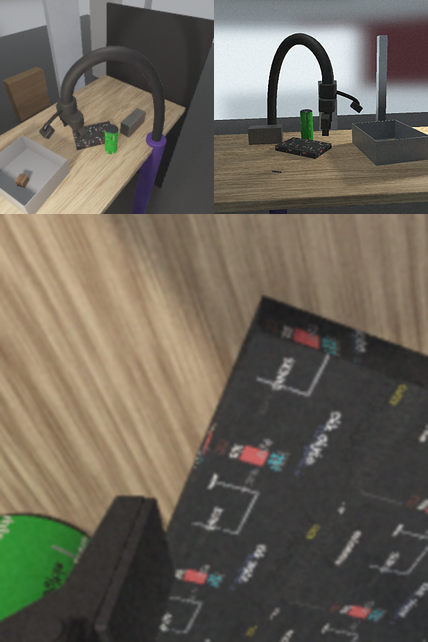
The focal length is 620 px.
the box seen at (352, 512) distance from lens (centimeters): 20.4
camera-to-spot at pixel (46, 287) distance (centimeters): 18.8
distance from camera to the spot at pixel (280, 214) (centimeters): 16.1
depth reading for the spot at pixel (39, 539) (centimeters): 24.2
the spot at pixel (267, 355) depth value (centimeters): 16.7
